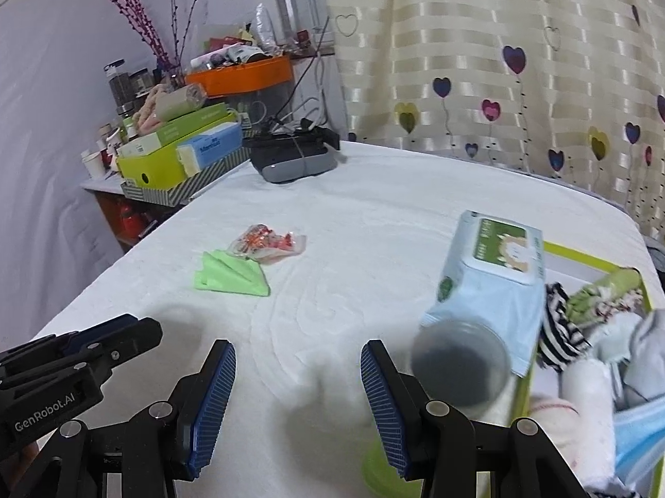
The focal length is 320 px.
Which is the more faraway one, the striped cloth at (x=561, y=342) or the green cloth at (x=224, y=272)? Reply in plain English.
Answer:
The green cloth lies farther out.
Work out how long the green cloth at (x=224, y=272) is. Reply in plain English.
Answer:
Somewhere around 69 millimetres.
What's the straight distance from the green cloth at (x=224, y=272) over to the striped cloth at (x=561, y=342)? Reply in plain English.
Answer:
Estimated: 320 millimetres.
